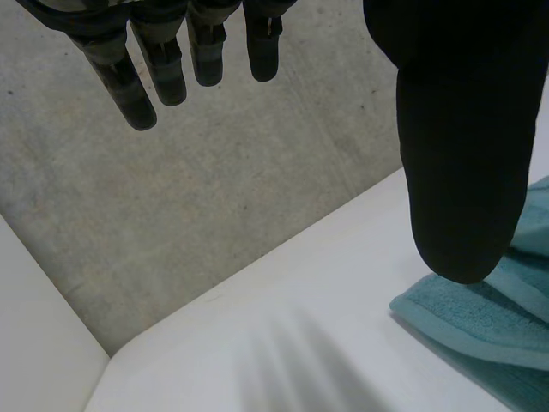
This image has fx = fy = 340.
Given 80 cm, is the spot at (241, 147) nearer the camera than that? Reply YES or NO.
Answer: YES
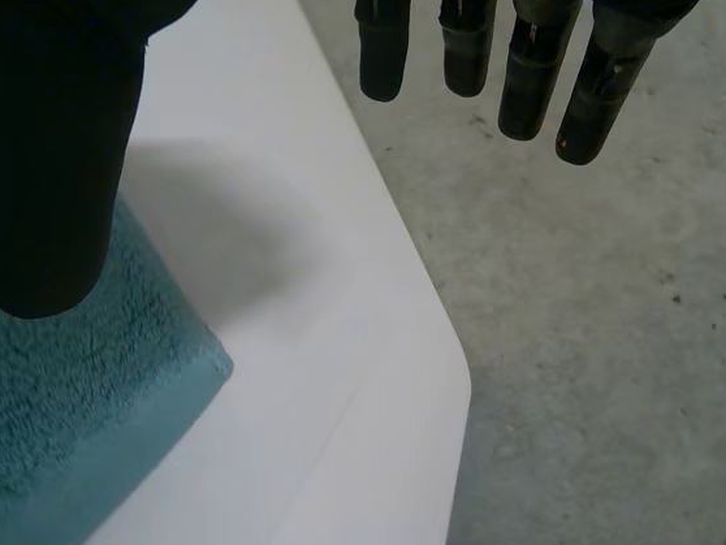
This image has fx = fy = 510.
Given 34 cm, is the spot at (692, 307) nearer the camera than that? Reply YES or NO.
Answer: NO
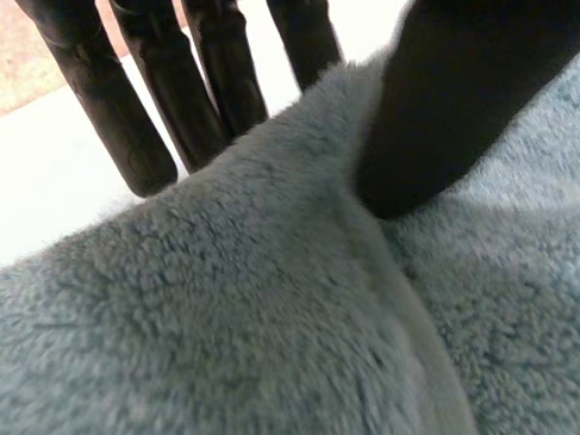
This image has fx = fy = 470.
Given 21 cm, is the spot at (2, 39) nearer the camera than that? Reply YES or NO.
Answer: NO
